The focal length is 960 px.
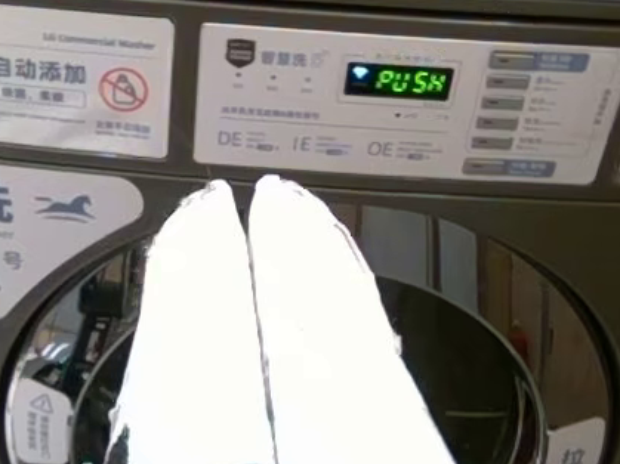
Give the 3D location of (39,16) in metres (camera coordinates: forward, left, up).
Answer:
(0.617, 0.179, 0.142)

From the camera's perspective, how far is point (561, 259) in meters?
0.766

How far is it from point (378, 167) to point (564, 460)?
370 millimetres

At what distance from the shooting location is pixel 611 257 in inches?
30.41

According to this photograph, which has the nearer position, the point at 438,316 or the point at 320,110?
the point at 320,110

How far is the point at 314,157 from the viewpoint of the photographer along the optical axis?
0.686m

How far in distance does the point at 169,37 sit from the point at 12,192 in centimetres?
17.5

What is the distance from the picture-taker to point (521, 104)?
675 mm

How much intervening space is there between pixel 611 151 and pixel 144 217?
0.333 metres

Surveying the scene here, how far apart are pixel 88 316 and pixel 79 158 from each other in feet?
0.499

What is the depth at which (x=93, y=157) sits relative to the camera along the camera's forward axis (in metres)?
0.679

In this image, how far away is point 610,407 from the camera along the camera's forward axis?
2.879 ft

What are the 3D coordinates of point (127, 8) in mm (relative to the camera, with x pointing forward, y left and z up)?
(615, 119, 146)

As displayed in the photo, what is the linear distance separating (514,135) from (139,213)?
0.269m

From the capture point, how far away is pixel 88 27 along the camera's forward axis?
62.1cm

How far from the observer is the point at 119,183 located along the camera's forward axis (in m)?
0.691

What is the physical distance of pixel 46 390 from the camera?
0.813m

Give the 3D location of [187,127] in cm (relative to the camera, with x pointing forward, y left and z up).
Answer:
(66.6, 8.7, 7.3)

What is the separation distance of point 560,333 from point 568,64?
248 millimetres
